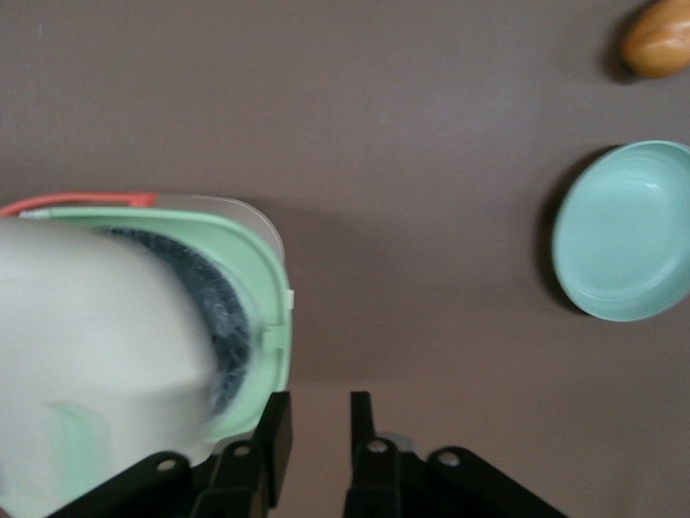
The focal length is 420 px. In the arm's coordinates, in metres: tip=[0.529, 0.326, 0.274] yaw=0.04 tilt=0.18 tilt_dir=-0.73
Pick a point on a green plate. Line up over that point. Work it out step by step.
Green plate: at (621, 231)
Where the gripper would land: (306, 245)
Offset right in the picture ≈ 0.349 m
Offset up in the picture ≈ -0.001 m
Picture right, in the arm's axes = (cos(yaw), sin(yaw)) = (cos(0.04), sin(0.04)) = (0.999, 0.040)
Picture up, in the arm's axes = (-sin(yaw), cos(yaw)) = (-0.040, 0.999)
Move = offset right × picture right + offset up × picture up = 0.349 × (0.999, 0.040) + (-0.001) × (-0.040, 0.999) = (0.349, 0.013) m
New position = tip + move = (0.529, 0.326) + (0.349, 0.013) = (0.878, 0.339) m
Length of the move = √(0.349² + 0.013²) = 0.349 m
Lined up to begin with (within 0.02 m)? 0.349 ≥ 0.02, so no
